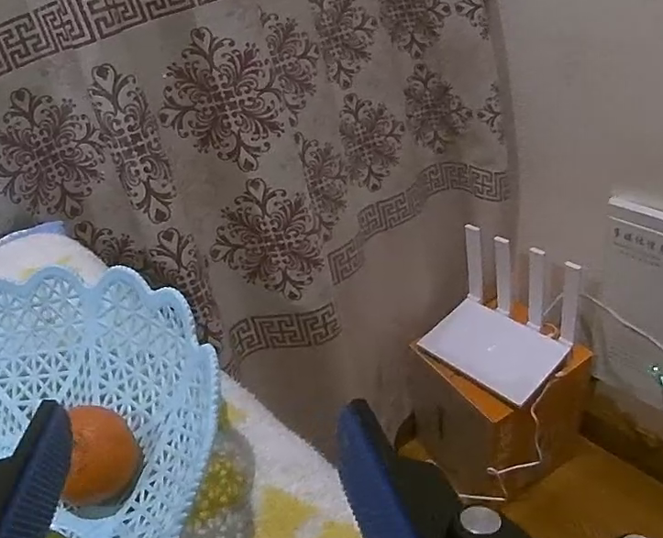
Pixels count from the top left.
- How far back from the lens is point x=282, y=10? Measure in inches. Digits only.
= 23.4
- Is it point x=513, y=486 or point x=645, y=33 that's farther from the camera?
= point x=513, y=486
- Estimate the distance between the camera and point x=136, y=148. Measure in inches. Digits only.
= 17.8
- Guess how far point x=228, y=236 is from the lens. Measure in inches. Digits only.
= 23.1
